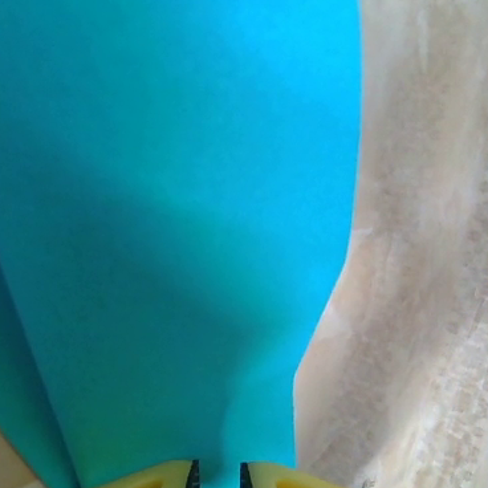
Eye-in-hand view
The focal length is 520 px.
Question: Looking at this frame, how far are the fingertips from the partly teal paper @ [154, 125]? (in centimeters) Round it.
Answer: About 6 cm straight-line.

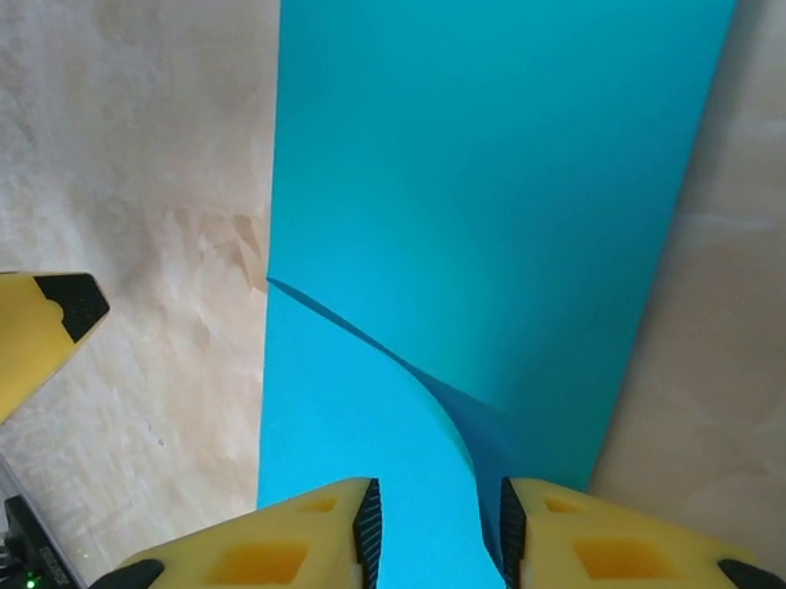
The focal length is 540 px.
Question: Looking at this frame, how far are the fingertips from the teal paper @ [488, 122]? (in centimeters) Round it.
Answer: About 7 cm straight-line.

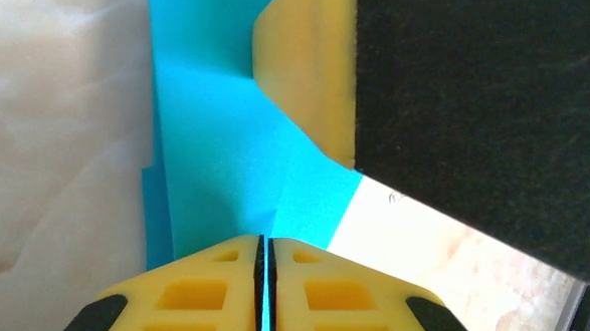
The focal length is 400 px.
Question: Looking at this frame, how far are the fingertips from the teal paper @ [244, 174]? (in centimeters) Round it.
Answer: About 2 cm straight-line.

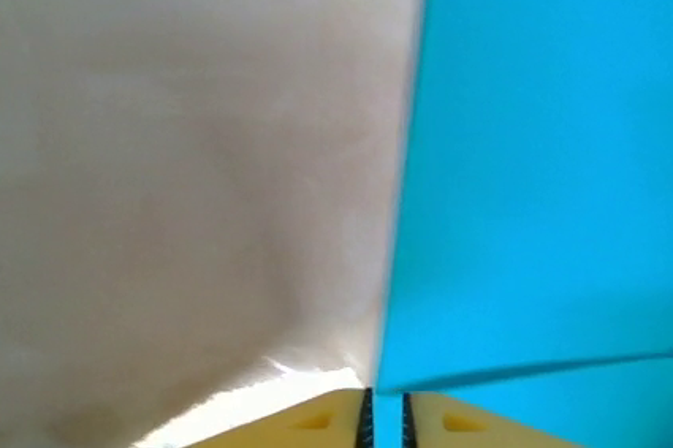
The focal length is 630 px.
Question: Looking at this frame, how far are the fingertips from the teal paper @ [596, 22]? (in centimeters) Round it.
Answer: About 9 cm straight-line.

